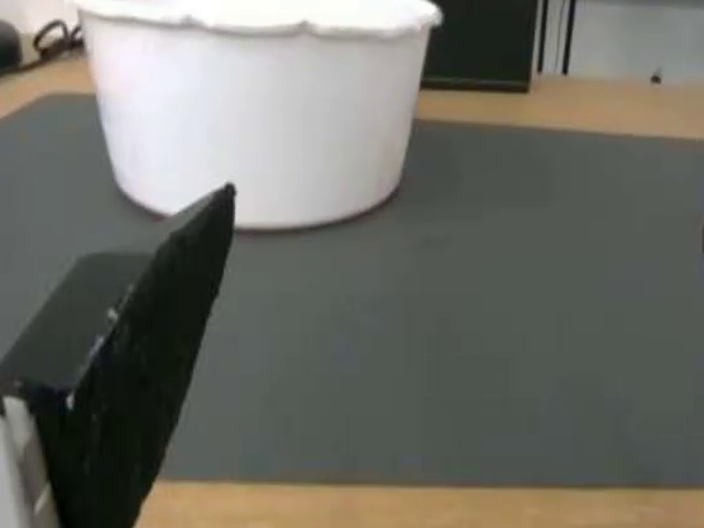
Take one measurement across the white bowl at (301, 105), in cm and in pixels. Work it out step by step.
True span ≈ 18.5 cm
Edge pixels: (98, 102), (413, 107)
Apparent span = sqrt((413 - 98)^2 + (107 - 102)^2) = 315 px
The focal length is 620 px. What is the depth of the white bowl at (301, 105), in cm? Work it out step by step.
Depth = focal length * true span / apparent span = 620 * 18.5 / 315 = 36.4 cm
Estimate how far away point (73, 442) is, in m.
0.077
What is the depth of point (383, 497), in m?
0.215
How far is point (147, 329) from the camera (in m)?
0.096
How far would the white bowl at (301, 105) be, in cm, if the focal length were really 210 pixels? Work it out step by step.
Depth = focal length * true span / apparent span = 210 * 18.5 / 315 = 12.3 cm
